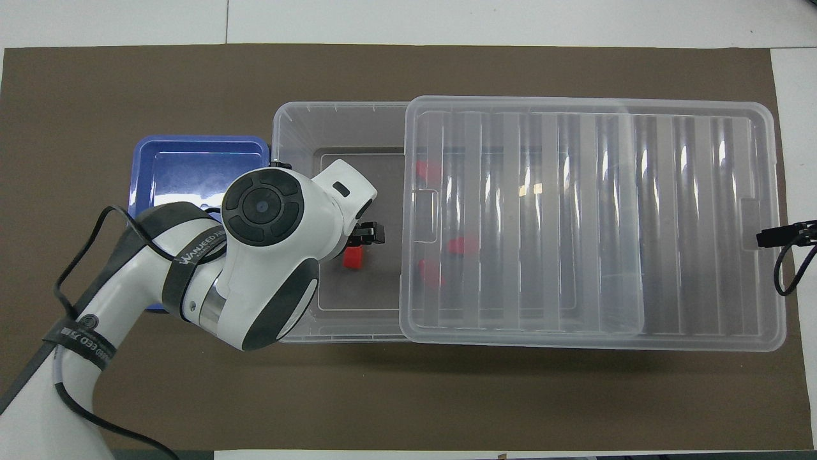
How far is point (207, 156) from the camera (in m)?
0.87
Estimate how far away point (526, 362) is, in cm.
83.3
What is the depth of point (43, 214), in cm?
86.5
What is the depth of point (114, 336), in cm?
39.5
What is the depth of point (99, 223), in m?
0.86
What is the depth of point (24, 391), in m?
0.34
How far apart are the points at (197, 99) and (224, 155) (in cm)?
13.2
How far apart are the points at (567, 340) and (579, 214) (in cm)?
19.3
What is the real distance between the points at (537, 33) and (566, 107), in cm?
29.1
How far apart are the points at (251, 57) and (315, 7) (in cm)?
17.2
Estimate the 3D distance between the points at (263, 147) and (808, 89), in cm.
109.7
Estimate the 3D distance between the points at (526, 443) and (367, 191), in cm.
59.1
